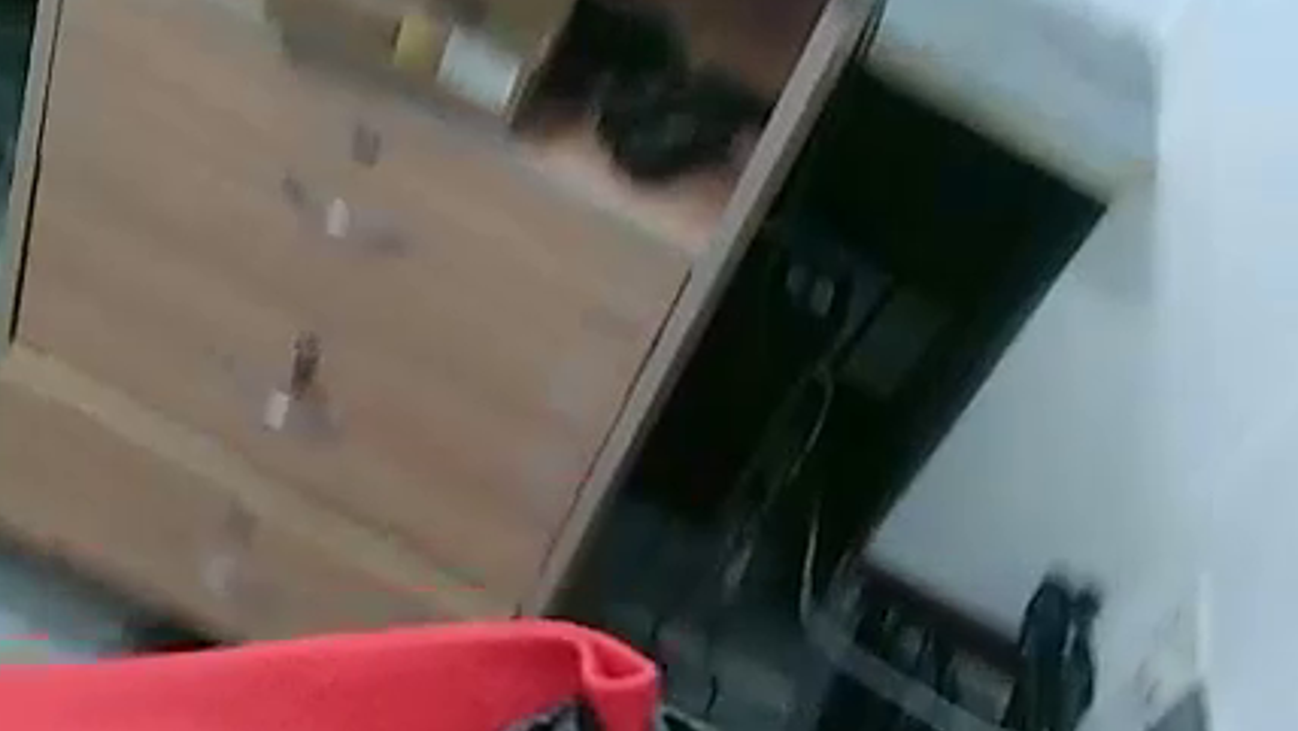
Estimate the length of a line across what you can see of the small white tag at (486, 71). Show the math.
Actual size: about 4.9 cm
Edge pixels: (445, 54), (514, 84)
Size in pixels = sqrt((514 - 445)^2 + (84 - 54)^2) = 75 px
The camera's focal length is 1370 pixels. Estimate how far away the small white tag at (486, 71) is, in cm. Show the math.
Depth = focal length * actual size / size in pixels = 1370 * 4.9 / 75 = 89.5 cm
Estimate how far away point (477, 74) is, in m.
0.90
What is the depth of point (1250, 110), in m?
1.33
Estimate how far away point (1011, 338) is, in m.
1.40
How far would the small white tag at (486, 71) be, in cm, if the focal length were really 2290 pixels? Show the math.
Depth = focal length * actual size / size in pixels = 2290 * 4.9 / 75 = 149.6 cm
